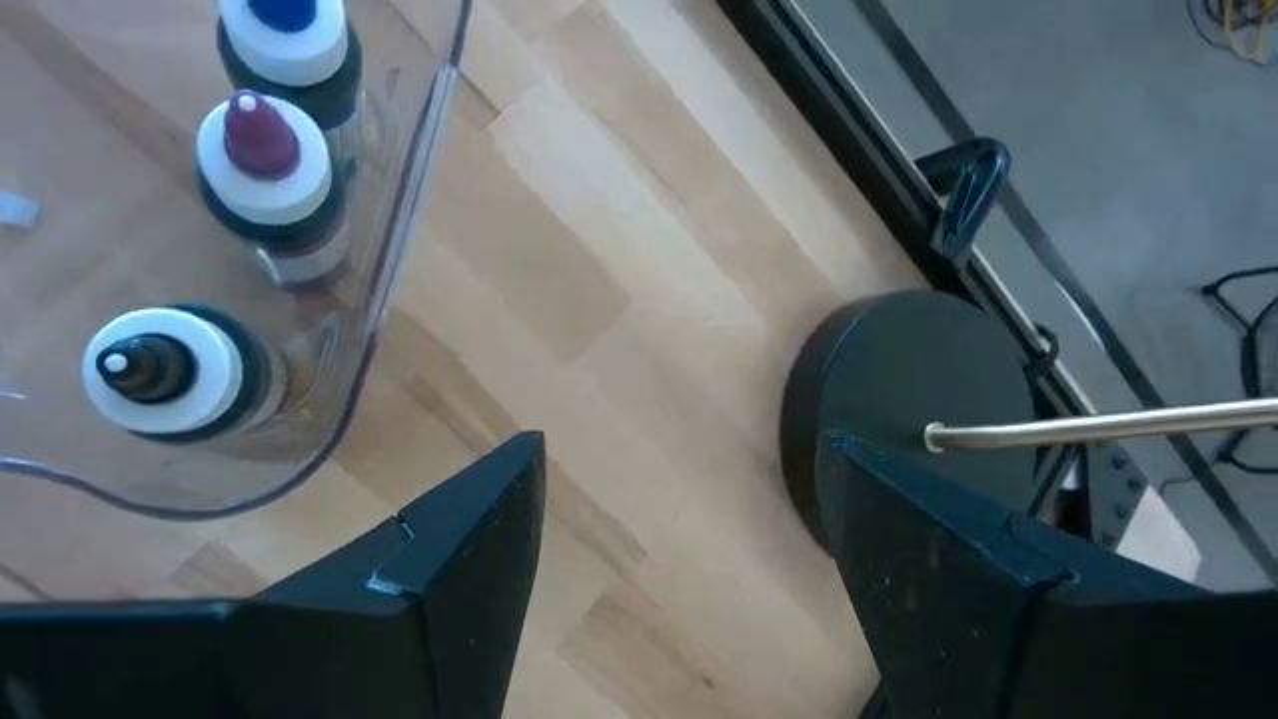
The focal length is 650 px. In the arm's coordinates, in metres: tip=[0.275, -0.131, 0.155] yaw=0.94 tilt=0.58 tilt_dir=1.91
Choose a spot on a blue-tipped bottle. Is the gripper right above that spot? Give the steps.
Blue-tipped bottle: pixel (290, 50)
Going straight down, the gripper lands at: (520, 445)
Offset right in the image ~ -0.075 m
Offset up in the image ~ 0.096 m
Image right, in the arm's axes = (cos(yaw), sin(yaw)) = (cos(0.94), sin(0.94)) = (0.590, 0.808)
Image up, in the arm's axes = (-sin(yaw), cos(yaw)) = (-0.808, 0.590)
Move = offset right * image right + offset up * image up = -0.075 * (0.590, 0.808) + 0.096 * (-0.808, 0.590) = (-0.122, -0.004) m
Goal = tip + move = (0.275, -0.131) + (-0.122, -0.004) = (0.153, -0.135) m
Length of the move = sqrt((-0.122)**2 + (-0.004)**2) = 0.122 m
Lined up (within 0.02 m)? 0.122 >= 0.02, so no
